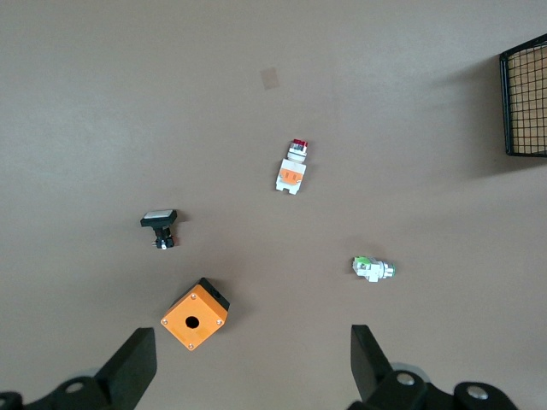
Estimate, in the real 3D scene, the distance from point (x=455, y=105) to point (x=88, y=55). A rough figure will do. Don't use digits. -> Twenty-two inches
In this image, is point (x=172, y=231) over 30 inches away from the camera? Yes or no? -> No
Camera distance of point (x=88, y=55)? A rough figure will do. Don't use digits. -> Twenty inches
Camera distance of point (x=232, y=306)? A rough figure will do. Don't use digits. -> Twenty-three inches
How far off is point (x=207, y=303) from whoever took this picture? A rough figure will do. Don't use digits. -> Twenty inches
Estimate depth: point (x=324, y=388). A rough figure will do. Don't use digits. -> Twenty-four inches
